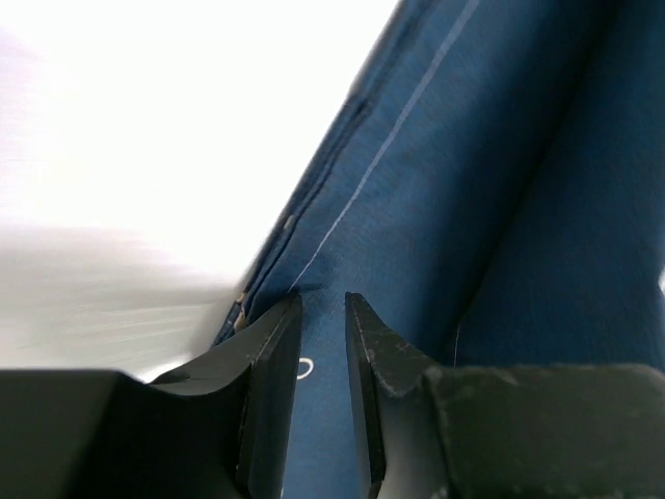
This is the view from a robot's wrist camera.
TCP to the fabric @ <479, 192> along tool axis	4 cm
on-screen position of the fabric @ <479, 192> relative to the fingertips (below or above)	Above
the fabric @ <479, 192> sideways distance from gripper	Right by 7 cm
